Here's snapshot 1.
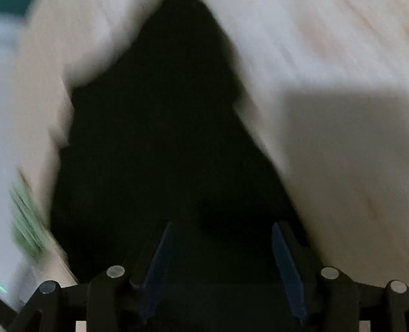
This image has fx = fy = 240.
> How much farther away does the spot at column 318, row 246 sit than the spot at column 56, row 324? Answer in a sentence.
Taking the spot at column 56, row 324 as the reference, the spot at column 318, row 246 is farther away by 9.5 cm.
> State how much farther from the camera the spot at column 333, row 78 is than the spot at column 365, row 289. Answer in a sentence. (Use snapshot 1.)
The spot at column 333, row 78 is farther from the camera than the spot at column 365, row 289 by 6.8 cm.
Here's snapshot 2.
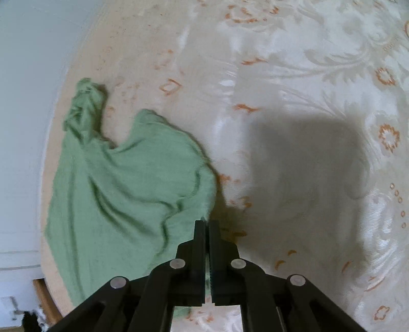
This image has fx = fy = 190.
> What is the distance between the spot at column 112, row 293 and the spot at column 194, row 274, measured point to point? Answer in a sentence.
The distance of the spot at column 112, row 293 from the spot at column 194, row 274 is about 2.9 cm.
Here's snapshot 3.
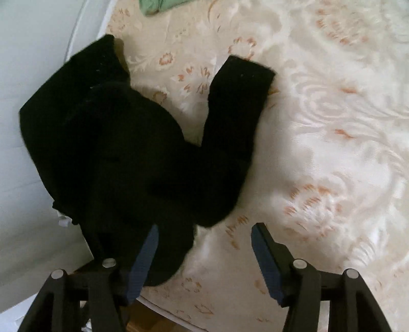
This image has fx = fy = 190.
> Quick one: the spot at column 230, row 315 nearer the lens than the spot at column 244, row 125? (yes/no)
No.
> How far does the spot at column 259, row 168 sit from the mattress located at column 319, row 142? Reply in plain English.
Straight-line distance, the mattress located at column 319, row 142 to the spot at column 259, row 168: 6.2 cm.
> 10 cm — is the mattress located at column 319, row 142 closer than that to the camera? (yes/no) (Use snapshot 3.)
No.
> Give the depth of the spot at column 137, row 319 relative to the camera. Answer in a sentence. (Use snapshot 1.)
In camera coordinates, the spot at column 137, row 319 has a depth of 5.3 cm.
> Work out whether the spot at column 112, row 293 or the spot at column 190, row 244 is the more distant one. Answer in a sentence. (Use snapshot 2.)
Of the spot at column 112, row 293 and the spot at column 190, row 244, the one with the larger depth is the spot at column 190, row 244.
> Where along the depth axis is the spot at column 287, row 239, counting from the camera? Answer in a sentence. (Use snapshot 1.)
The spot at column 287, row 239 sits 8.8 cm from the camera.
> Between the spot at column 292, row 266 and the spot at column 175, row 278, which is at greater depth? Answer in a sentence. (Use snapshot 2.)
Comparing the spot at column 292, row 266 with the spot at column 175, row 278, the object at greater depth is the spot at column 292, row 266.
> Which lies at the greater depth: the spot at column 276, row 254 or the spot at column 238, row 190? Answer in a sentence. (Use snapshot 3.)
Comparing the spot at column 238, row 190 and the spot at column 276, row 254, the more distant object is the spot at column 238, row 190.
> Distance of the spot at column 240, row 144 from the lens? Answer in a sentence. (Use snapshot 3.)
The z-distance from the camera to the spot at column 240, row 144 is 17.2 cm.
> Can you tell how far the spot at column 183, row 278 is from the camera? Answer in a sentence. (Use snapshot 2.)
The spot at column 183, row 278 has a depth from the camera of 6.0 cm.
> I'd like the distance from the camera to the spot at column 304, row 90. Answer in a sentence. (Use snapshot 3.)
The scene depth at the spot at column 304, row 90 is 14.4 cm.
